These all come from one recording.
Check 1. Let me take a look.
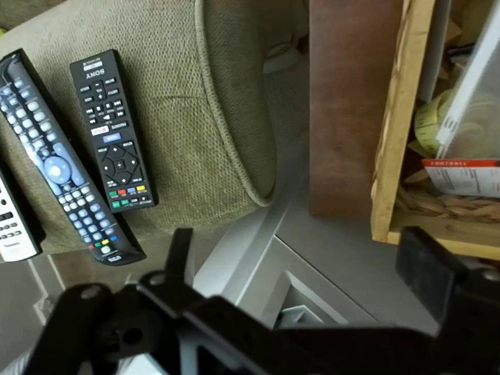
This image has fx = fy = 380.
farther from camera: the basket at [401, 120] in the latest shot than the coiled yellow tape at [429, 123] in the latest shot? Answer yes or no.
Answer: no
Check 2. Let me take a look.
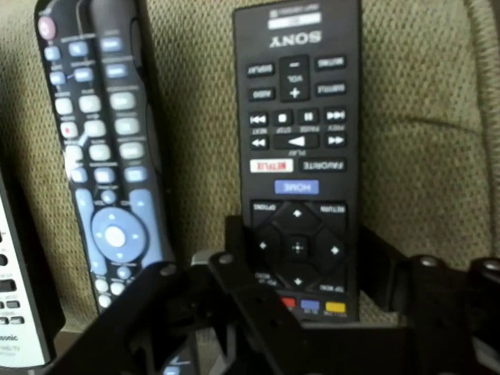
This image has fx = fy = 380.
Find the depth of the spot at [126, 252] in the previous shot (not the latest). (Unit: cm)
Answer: 32 cm
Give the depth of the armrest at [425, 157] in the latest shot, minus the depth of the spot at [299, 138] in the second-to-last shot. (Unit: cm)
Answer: -32 cm
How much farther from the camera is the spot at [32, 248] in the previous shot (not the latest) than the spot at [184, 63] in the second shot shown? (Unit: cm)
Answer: 20 cm
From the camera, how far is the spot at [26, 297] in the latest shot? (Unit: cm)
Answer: 19 cm
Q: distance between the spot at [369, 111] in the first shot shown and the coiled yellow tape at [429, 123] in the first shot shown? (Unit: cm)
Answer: 8 cm
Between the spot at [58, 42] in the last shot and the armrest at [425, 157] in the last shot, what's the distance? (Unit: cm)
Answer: 14 cm
